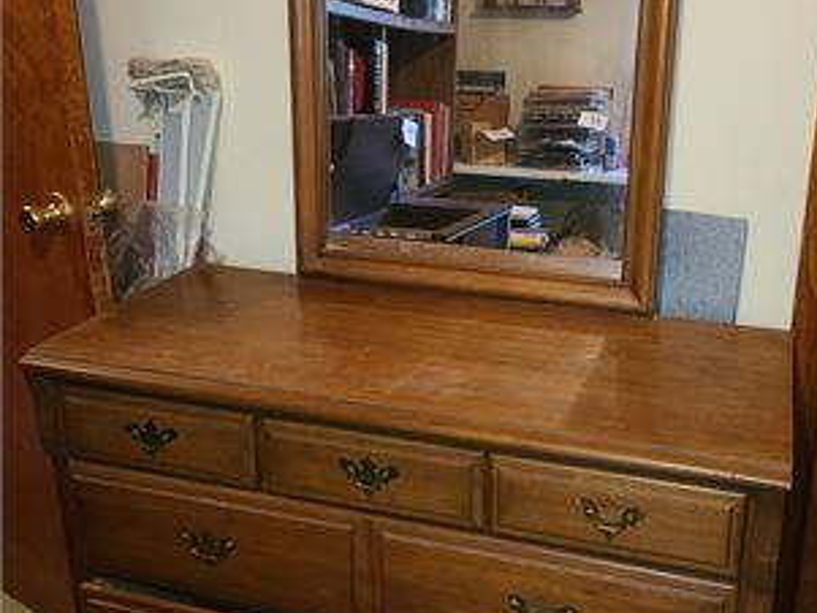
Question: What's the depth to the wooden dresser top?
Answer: 164 cm.

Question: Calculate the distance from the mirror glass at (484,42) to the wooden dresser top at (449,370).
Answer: 60 cm.

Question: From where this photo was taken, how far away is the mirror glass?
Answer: 186 cm.

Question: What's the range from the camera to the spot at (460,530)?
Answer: 157 cm.

